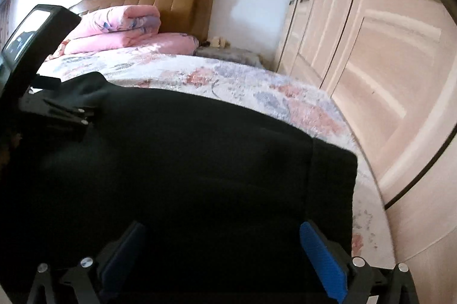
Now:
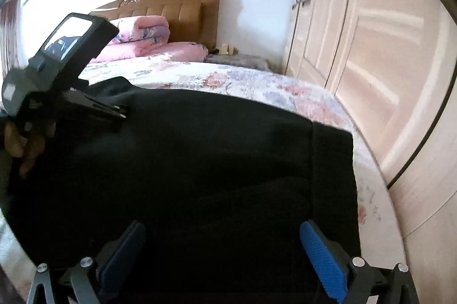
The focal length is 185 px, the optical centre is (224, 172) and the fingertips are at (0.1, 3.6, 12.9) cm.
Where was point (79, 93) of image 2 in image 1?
[38, 96]
